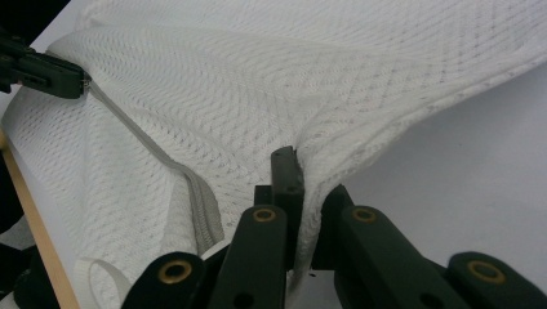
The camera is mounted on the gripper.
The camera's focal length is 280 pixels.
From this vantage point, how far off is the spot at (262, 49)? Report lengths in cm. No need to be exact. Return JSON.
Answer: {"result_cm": 18}
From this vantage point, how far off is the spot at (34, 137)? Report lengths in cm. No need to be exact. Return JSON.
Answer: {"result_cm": 25}
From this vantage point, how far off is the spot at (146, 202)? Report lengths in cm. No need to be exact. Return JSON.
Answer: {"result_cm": 18}
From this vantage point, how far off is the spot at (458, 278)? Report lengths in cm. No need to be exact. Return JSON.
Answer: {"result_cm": 5}
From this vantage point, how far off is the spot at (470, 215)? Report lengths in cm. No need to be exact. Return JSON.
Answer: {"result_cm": 12}
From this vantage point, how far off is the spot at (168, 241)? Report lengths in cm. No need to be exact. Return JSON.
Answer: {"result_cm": 16}
